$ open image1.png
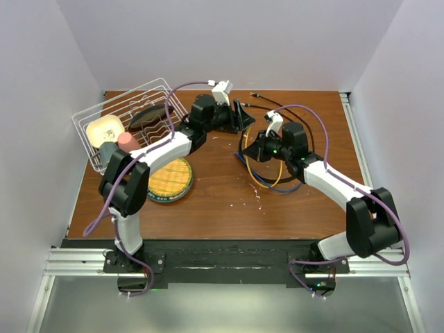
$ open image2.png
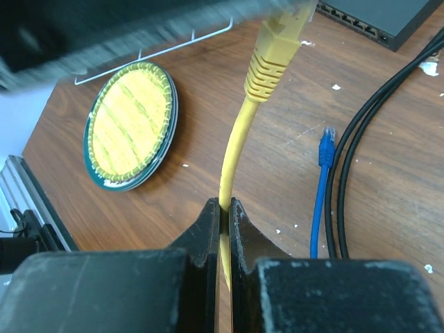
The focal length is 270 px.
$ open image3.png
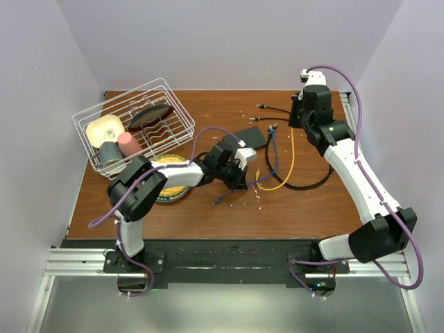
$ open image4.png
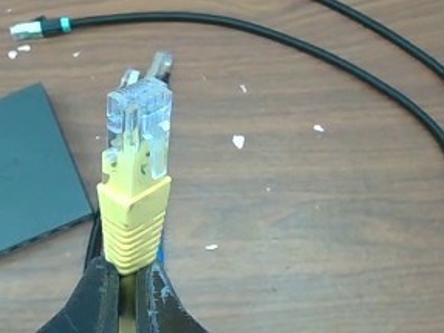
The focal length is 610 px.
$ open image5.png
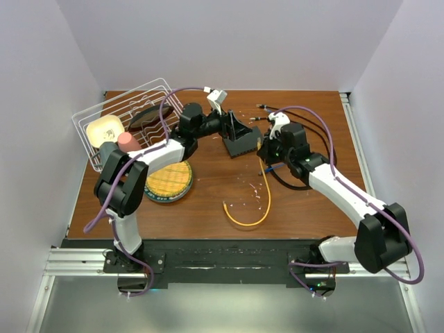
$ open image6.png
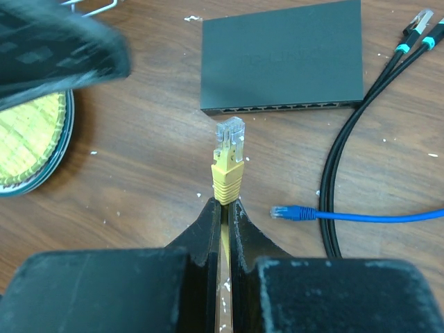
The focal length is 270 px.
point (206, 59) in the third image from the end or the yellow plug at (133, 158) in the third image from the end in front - the yellow plug at (133, 158) in the third image from the end
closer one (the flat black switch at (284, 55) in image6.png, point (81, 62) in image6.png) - point (81, 62) in image6.png
